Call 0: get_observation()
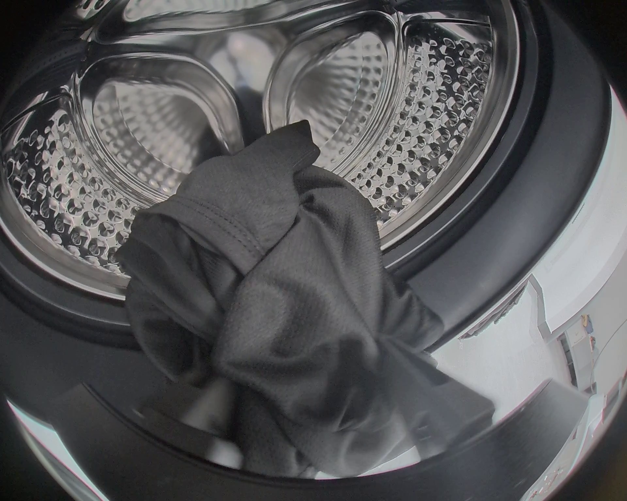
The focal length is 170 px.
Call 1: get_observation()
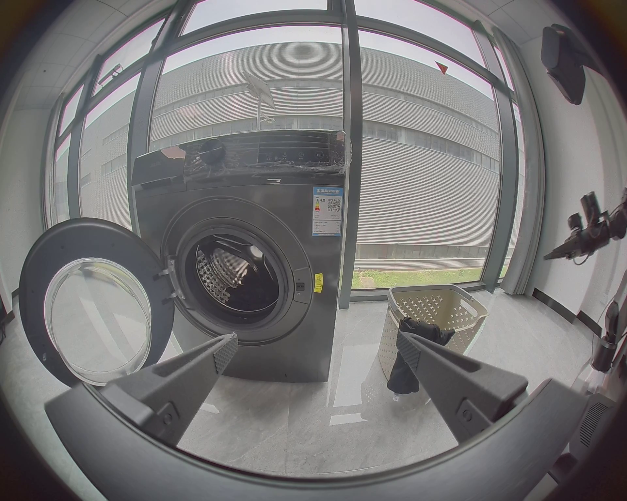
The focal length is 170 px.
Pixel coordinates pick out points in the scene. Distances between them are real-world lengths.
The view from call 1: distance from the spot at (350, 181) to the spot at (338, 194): 54 cm.
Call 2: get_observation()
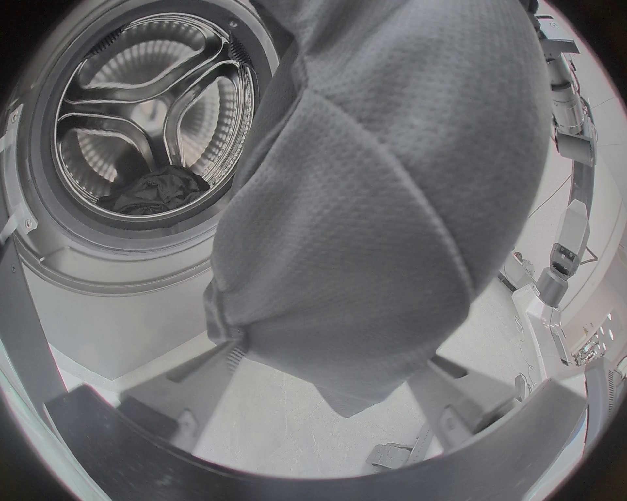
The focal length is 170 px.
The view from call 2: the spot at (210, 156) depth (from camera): 42 cm.
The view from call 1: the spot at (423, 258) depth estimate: 113 cm.
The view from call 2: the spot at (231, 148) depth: 44 cm.
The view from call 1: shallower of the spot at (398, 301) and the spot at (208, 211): The spot at (208, 211).
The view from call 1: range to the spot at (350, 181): 83 cm.
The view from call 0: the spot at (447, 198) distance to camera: 10 cm.
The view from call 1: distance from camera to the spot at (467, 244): 111 cm.
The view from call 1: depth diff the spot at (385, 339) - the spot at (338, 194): 27 cm.
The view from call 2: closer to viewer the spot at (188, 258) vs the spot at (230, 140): The spot at (188, 258).
